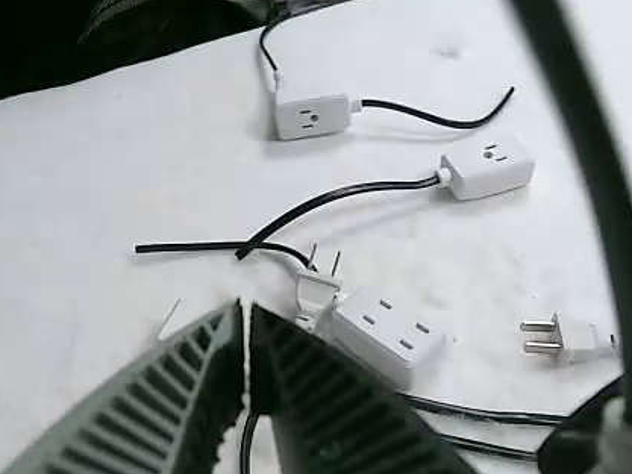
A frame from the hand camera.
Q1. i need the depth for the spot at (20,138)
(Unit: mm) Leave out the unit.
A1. 398

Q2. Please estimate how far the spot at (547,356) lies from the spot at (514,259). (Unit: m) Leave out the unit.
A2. 0.053

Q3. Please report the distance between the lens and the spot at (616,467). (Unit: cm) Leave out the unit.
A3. 10.5

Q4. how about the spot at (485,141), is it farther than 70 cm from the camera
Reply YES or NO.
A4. NO.

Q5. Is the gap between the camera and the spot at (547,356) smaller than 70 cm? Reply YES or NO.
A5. YES.

